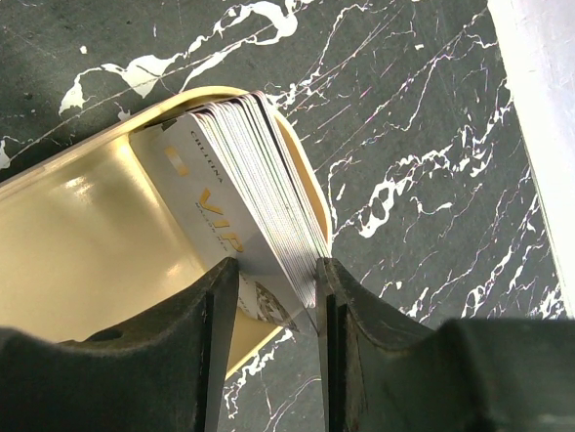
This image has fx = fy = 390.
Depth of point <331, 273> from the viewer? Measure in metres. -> 0.123 m
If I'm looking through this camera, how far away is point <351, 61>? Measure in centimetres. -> 22.1 cm
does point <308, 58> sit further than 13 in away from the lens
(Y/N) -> N
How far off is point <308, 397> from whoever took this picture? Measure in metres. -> 0.241 m
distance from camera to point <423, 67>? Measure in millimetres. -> 256 mm
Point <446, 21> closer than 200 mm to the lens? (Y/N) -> N
